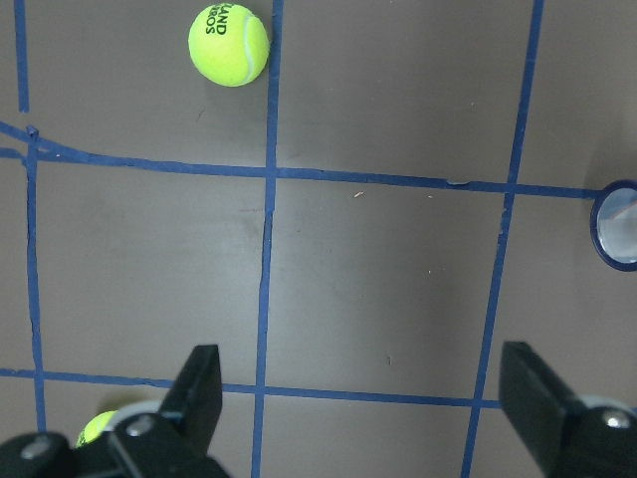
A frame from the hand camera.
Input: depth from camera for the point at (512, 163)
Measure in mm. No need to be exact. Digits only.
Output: 458
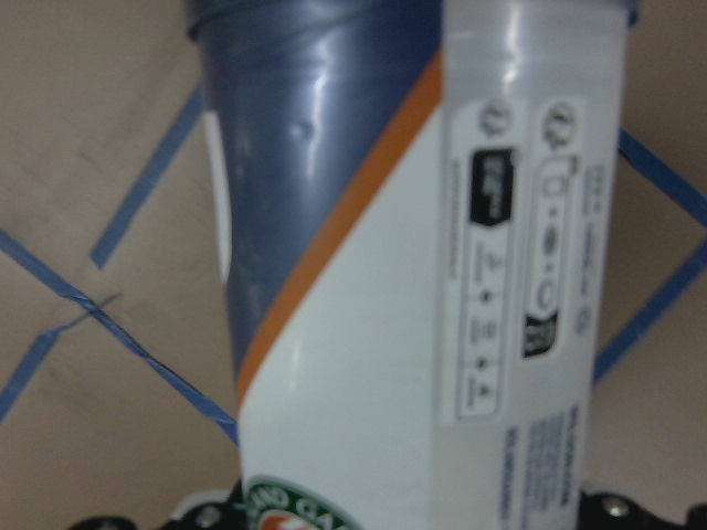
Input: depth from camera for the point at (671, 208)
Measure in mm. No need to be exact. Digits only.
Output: 242
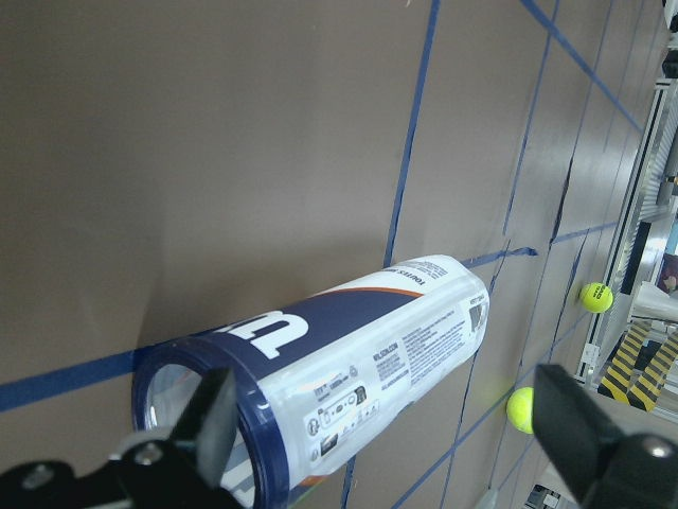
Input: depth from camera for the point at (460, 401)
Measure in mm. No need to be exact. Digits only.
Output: 579
